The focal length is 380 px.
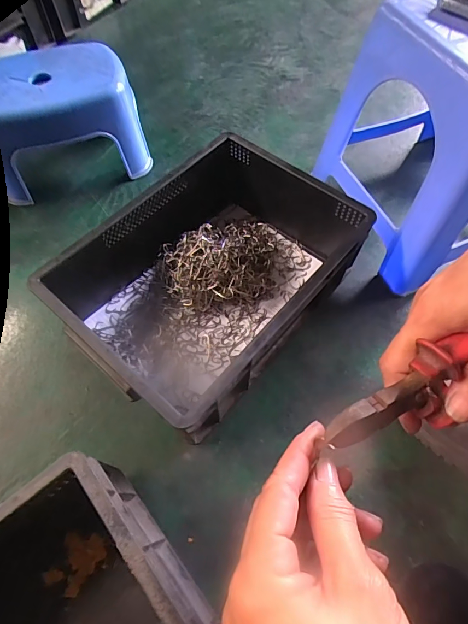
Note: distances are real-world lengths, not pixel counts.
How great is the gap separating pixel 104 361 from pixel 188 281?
0.514ft

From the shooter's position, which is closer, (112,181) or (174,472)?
(174,472)

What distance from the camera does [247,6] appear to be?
3.118 ft

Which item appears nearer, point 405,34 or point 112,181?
point 405,34

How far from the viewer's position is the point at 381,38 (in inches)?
17.34

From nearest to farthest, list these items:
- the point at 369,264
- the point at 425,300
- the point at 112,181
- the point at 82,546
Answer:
the point at 425,300 < the point at 82,546 < the point at 369,264 < the point at 112,181

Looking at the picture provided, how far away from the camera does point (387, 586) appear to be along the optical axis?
5.46 inches

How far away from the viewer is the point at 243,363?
14.24 inches

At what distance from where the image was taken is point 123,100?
0.557m

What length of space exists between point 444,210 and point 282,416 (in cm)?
29.3

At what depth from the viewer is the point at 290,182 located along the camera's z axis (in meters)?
0.500

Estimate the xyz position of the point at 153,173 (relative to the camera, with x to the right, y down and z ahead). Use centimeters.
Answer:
(-14.0, -24.0, 65.2)

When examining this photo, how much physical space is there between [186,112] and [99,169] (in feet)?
0.724

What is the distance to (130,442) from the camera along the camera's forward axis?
17.03 inches

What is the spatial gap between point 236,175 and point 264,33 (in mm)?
586

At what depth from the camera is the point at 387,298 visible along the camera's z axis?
53.9cm

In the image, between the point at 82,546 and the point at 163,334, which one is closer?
the point at 82,546

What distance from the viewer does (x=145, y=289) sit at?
0.530 meters

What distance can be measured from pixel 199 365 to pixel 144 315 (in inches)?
4.18

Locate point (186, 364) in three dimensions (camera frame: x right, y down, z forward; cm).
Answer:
(-6.0, 6.7, 47.7)

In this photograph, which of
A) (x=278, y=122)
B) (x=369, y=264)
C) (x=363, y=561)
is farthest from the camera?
(x=278, y=122)

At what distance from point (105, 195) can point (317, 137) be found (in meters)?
0.394

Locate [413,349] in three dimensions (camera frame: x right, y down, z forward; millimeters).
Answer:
(98, 20, 206)
